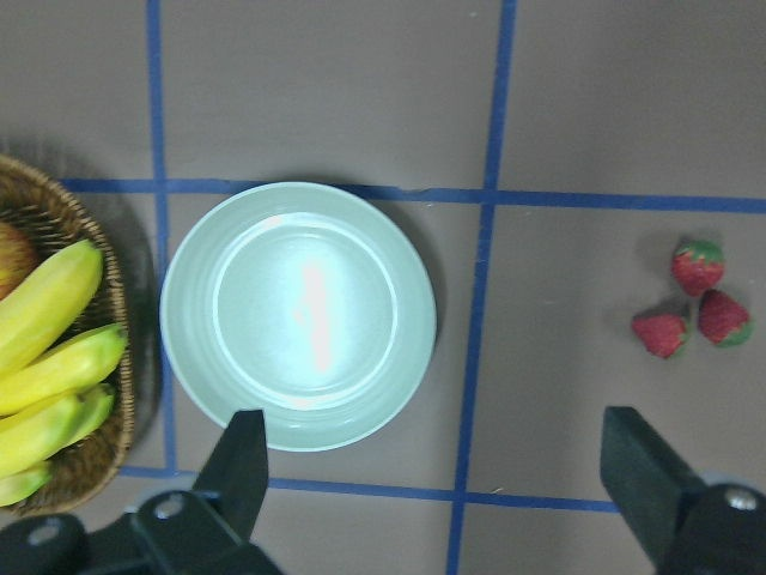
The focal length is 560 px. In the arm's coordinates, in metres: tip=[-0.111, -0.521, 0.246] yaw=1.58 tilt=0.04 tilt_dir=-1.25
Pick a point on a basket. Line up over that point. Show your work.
Basket: pixel (36, 204)
Spot straight below the gripper: (430, 263)
Error right in the image ≈ -0.286 m
Error up in the image ≈ 0.046 m
Image right, in the arm's axes = (cos(yaw), sin(yaw)) = (cos(1.58), sin(1.58)) = (-0.009, 1.000)
Image up, in the arm's axes = (-sin(yaw), cos(yaw)) = (-1.000, -0.009)
Move = error right × image right + error up × image up = -0.286 × (-0.009, 1.000) + 0.046 × (-1.000, -0.009) = (-0.043, -0.286) m
New position = tip + move = (-0.111, -0.521) + (-0.043, -0.286) = (-0.154, -0.807) m
Length of the move = √((-0.043)² + (-0.286)²) = 0.289 m
Lined up before moving (within 0.02 m)? 0.289 ≥ 0.02, so no
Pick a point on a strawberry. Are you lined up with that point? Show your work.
Strawberry: pixel (698, 260)
Spot straight below the gripper: (430, 263)
Error right in the image ≈ 0.174 m
Error up in the image ≈ 0.006 m
Image right, in the arm's axes = (cos(yaw), sin(yaw)) = (cos(1.58), sin(1.58)) = (-0.009, 1.000)
Image up, in the arm's axes = (-sin(yaw), cos(yaw)) = (-1.000, -0.009)
Move = error right × image right + error up × image up = 0.174 × (-0.009, 1.000) + 0.006 × (-1.000, -0.009) = (-0.008, 0.174) m
New position = tip + move = (-0.111, -0.521) + (-0.008, 0.174) = (-0.119, -0.347) m
Length of the move = √((-0.008)² + 0.174²) = 0.174 m
Lined up (within 0.02 m)? 0.174 ≥ 0.02, so no
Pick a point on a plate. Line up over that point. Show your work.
Plate: pixel (299, 310)
Spot straight below the gripper: (430, 263)
Error right in the image ≈ -0.096 m
Error up in the image ≈ -0.035 m
Image right, in the arm's axes = (cos(yaw), sin(yaw)) = (cos(1.58), sin(1.58)) = (-0.009, 1.000)
Image up, in the arm's axes = (-sin(yaw), cos(yaw)) = (-1.000, -0.009)
Move = error right × image right + error up × image up = -0.096 × (-0.009, 1.000) + (-0.035) × (-1.000, -0.009) = (0.036, -0.096) m
New position = tip + move = (-0.111, -0.521) + (0.036, -0.096) = (-0.075, -0.617) m
Length of the move = √(0.036² + (-0.096)²) = 0.103 m
Lined up before moving (within 0.02 m)? 0.103 ≥ 0.02, so no
